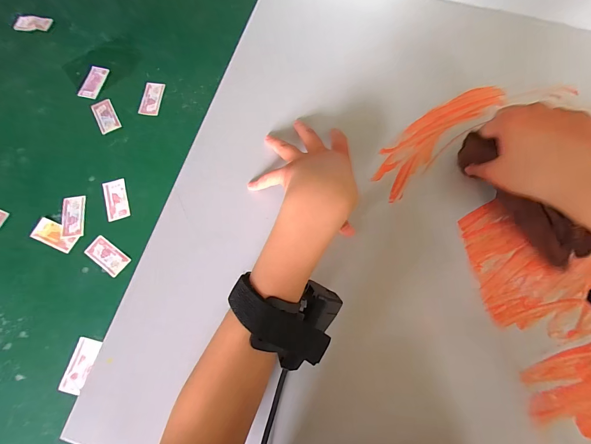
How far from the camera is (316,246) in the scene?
20.3 cm

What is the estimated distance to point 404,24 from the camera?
0.377m

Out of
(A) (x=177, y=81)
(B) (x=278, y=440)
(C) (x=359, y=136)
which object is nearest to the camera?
(B) (x=278, y=440)

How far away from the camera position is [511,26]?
0.382 meters

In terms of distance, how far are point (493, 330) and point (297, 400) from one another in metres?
0.192

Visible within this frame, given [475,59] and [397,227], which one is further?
[475,59]

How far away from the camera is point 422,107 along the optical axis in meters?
0.355

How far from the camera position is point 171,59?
49.31 inches

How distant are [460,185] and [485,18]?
0.246m

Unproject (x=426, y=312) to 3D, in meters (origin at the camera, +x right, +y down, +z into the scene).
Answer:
(0.127, 0.087, 0.287)

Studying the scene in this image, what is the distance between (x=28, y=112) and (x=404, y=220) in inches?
58.89

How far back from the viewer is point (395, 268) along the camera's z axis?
295 mm

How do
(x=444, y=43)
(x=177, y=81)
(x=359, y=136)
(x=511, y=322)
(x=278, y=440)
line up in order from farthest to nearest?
1. (x=177, y=81)
2. (x=444, y=43)
3. (x=359, y=136)
4. (x=511, y=322)
5. (x=278, y=440)

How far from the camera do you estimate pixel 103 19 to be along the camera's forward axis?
4.450 ft

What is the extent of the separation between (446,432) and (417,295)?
11.6cm

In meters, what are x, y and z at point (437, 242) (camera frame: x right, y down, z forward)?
(0.145, 0.021, 0.301)

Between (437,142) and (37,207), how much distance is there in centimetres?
127.1

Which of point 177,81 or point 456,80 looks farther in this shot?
point 177,81

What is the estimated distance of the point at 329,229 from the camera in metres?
0.204

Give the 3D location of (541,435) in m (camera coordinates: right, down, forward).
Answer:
(0.210, 0.182, 0.252)

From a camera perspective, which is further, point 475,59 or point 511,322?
point 475,59

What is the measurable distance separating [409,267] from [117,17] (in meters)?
1.729

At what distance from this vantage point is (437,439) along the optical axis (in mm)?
256
